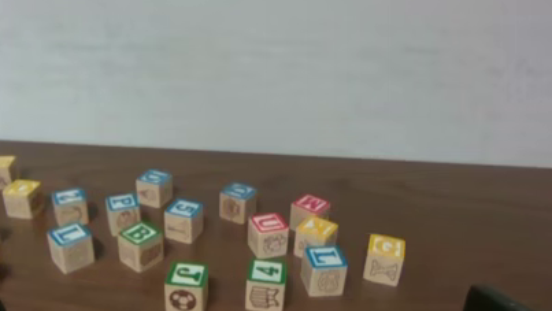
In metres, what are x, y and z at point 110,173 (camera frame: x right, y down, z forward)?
(-0.215, 0.023, 0.554)

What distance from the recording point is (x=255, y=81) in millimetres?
599

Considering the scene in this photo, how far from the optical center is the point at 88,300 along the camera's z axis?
34.6 cm

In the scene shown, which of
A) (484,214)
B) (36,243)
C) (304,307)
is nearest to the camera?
(304,307)

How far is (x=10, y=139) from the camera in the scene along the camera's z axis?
0.624 metres

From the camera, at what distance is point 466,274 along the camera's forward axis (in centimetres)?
42.3

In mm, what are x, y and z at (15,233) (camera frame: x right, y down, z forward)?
(-262, 79, 418)

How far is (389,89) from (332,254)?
0.978ft

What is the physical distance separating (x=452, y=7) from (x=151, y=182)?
0.415m

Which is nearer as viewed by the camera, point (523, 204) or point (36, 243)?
point (36, 243)

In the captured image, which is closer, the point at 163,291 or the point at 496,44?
the point at 163,291

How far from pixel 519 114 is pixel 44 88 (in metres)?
0.646

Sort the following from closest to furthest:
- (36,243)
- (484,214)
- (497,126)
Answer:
(36,243)
(484,214)
(497,126)

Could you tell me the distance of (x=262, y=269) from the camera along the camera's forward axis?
0.357 metres

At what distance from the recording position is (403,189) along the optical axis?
0.568m

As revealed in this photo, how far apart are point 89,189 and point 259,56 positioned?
0.273 metres

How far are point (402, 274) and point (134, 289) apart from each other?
0.240 meters

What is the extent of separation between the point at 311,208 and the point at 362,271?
77 millimetres

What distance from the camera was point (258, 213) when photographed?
49.3 cm

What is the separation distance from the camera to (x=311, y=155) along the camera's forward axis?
0.643 m

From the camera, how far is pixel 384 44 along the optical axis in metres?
0.583

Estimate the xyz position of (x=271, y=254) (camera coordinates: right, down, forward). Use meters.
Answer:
(-0.005, 0.093, 0.418)

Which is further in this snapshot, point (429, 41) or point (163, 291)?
point (429, 41)
